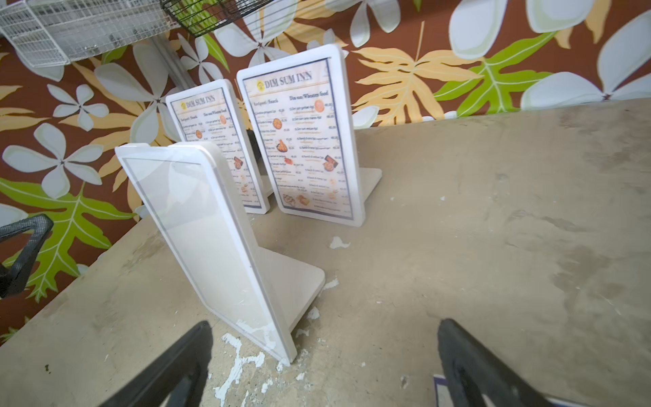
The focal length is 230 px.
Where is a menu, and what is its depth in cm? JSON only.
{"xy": [290, 95], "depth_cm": 29.1}
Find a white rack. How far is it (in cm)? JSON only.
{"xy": [57, 31], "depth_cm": 38.8}
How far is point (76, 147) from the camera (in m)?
0.53
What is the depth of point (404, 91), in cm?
51.3
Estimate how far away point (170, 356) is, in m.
0.07
